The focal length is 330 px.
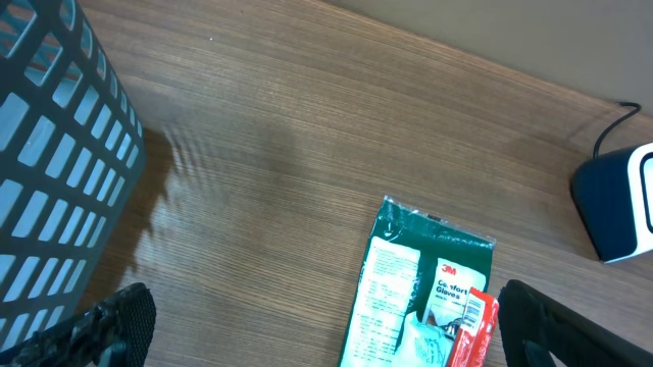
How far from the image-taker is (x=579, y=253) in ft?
1.263

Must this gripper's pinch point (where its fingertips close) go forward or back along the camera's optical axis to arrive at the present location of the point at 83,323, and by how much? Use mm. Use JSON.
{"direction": "back", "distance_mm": 25}

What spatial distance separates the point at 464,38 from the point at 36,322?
52.3cm

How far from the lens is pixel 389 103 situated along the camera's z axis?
40.7 centimetres

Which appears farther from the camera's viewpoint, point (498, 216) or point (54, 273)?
point (498, 216)

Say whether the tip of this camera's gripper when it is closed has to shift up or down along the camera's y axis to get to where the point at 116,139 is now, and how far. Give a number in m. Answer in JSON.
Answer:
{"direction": "up", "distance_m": 0.069}

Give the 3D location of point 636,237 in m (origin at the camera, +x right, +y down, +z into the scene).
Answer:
(0.314, 0.054, 0.334)

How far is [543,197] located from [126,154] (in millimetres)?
453

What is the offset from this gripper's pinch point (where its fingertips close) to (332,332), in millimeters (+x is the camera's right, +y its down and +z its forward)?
(5, 111, 225)

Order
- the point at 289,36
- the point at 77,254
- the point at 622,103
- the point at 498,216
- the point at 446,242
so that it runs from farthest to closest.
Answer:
the point at 622,103, the point at 289,36, the point at 498,216, the point at 446,242, the point at 77,254

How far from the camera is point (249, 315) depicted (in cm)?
31.4

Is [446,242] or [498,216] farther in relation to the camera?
[498,216]

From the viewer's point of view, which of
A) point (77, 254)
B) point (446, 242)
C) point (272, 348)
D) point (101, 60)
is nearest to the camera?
point (101, 60)

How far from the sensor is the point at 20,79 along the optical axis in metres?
0.155

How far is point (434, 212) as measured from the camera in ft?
1.225

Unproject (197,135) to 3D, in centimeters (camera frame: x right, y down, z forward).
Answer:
(-14.2, -5.3, 36.0)

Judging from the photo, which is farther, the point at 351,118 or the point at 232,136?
the point at 351,118

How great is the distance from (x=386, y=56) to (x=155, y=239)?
0.344m

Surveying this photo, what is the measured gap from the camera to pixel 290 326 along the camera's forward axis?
1.039 feet

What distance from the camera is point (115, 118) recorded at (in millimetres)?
250

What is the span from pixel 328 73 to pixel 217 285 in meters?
0.272

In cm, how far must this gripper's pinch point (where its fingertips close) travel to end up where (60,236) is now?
21.8

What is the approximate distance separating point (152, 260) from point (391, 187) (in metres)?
0.257

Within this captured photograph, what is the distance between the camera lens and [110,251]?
313 millimetres

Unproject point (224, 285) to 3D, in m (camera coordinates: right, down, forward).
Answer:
(-0.099, 0.098, 0.319)

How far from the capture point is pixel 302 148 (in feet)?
1.224

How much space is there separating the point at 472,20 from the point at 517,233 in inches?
10.40
